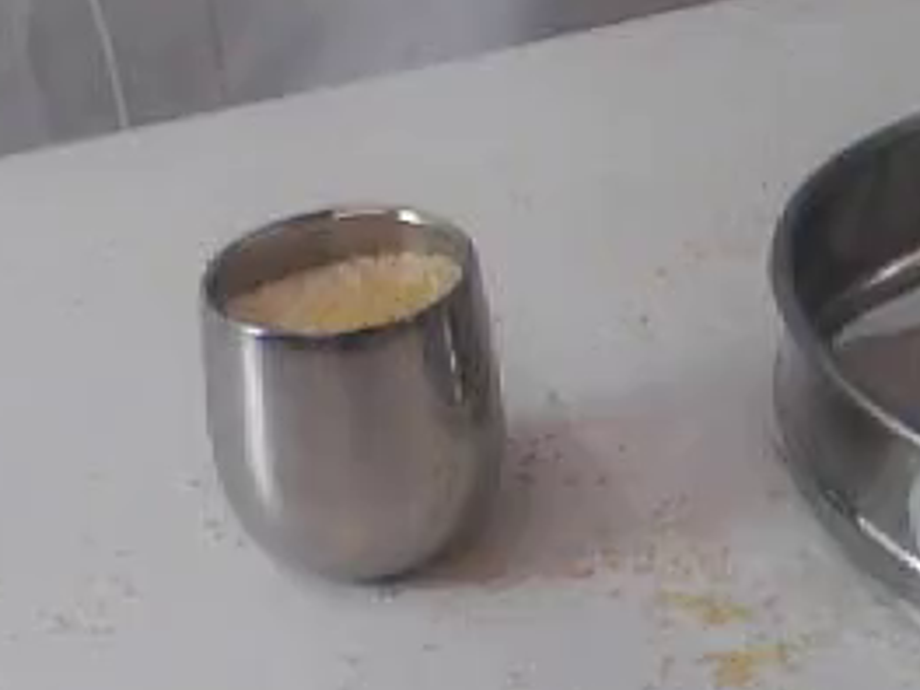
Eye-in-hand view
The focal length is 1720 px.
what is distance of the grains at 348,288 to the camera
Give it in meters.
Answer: 0.418 m
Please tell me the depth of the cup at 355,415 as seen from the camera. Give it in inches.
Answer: 15.2 in
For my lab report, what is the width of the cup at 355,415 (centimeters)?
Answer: 6.9 cm
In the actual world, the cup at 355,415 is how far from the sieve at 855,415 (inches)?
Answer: 4.2 in
